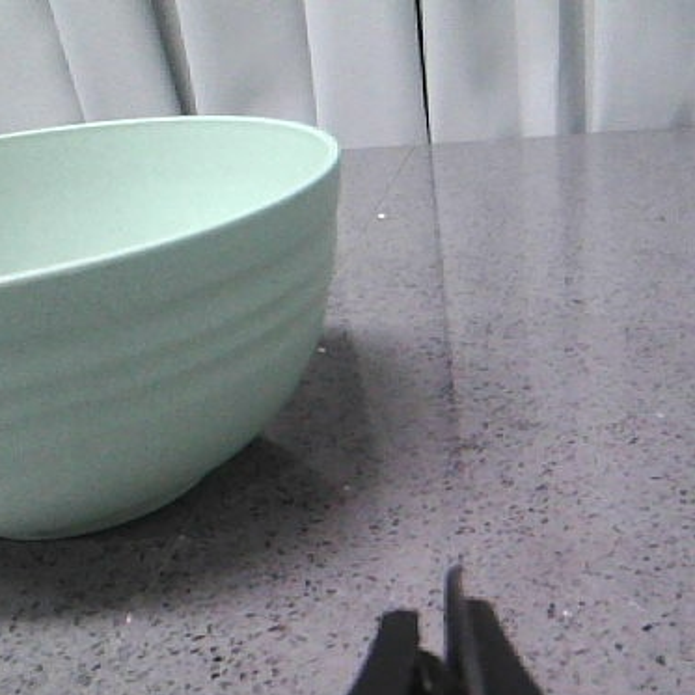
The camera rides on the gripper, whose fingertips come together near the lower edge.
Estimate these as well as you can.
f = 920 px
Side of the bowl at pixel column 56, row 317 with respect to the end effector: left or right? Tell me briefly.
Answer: I'd say left.
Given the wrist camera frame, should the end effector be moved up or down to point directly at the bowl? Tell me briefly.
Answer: Needs to go up.
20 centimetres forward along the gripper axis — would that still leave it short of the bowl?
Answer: No
